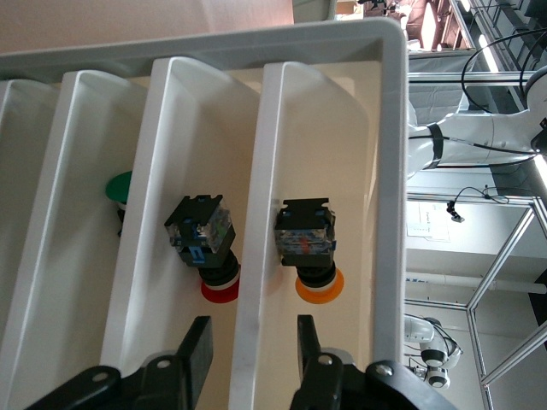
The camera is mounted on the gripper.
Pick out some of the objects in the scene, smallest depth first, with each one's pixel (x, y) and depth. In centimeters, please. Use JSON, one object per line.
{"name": "white divided plastic bin", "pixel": [55, 330], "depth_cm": 20.5}
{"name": "white divided plastic bin", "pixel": [198, 131], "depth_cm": 23.3}
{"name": "white divided plastic bin", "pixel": [26, 107], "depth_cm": 24.0}
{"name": "green push button switch", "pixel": [117, 190], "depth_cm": 24.5}

